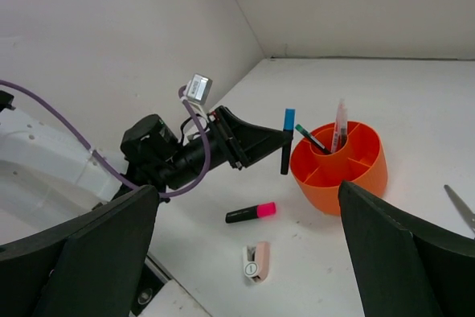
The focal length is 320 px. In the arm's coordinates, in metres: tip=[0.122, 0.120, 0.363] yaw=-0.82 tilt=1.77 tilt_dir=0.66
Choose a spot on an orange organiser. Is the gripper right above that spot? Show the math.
Orange organiser: pixel (358, 162)
Going straight down, the gripper lands: below the picture
Error right in the picture: about 0.057 m
Error up in the picture: about 0.252 m
Picture right, in the arm's axes = (cos(yaw), sin(yaw)) = (cos(-0.82), sin(-0.82)) = (0.682, -0.731)
Picture up, in the arm's axes = (-sin(yaw), cos(yaw)) = (0.731, 0.682)
Move = error right * picture right + error up * picture up = 0.057 * (0.682, -0.731) + 0.252 * (0.731, 0.682) = (0.223, 0.130) m
Goal = tip + move = (0.122, 0.120) + (0.223, 0.130) = (0.345, 0.250) m
Length of the move = sqrt(0.223^2 + 0.130^2) = 0.258 m
Lined up (within 0.02 m)? 0.258 >= 0.02, so no
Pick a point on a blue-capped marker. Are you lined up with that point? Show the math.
Blue-capped marker: pixel (290, 112)
Going straight down, the gripper lands: below the picture
Error right in the picture: about -0.012 m
Error up in the picture: about 0.317 m
Picture right, in the arm's axes = (cos(yaw), sin(yaw)) = (cos(-0.82), sin(-0.82)) = (0.682, -0.731)
Picture up, in the arm's axes = (-sin(yaw), cos(yaw)) = (0.731, 0.682)
Move = error right * picture right + error up * picture up = -0.012 * (0.682, -0.731) + 0.317 * (0.731, 0.682) = (0.224, 0.225) m
Goal = tip + move = (0.122, 0.120) + (0.224, 0.225) = (0.346, 0.345) m
Length of the move = sqrt(0.224^2 + 0.225^2) = 0.317 m
Lined up (within 0.02 m)? 0.317 >= 0.02, so no
